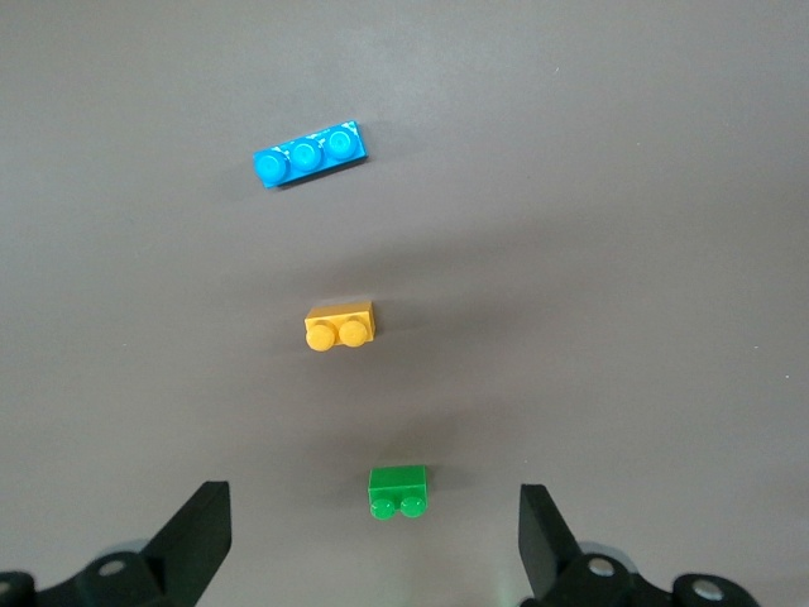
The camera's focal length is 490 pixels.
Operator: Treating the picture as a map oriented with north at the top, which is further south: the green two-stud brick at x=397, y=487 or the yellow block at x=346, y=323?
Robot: the green two-stud brick
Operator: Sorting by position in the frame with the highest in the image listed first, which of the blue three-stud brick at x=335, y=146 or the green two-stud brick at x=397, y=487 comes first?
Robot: the blue three-stud brick
